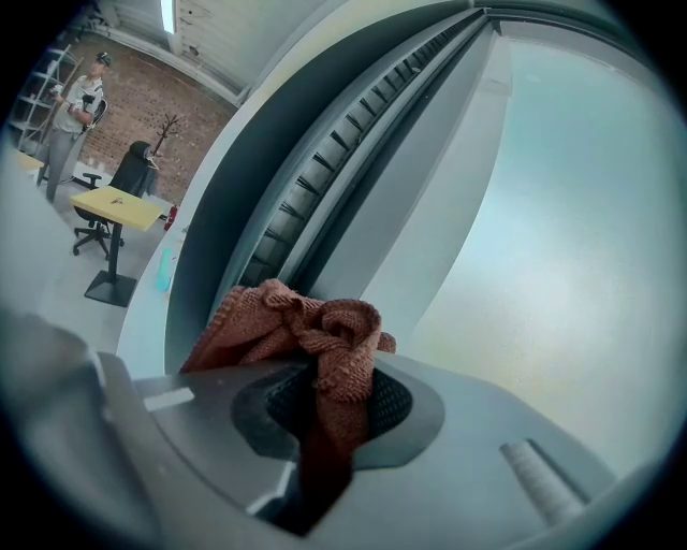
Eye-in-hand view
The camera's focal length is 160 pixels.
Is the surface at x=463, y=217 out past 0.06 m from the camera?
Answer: yes
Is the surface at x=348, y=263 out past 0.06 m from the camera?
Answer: yes
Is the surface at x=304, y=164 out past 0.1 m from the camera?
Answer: no
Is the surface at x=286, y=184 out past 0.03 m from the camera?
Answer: yes
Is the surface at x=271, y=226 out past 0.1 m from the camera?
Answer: no
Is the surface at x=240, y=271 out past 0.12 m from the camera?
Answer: no
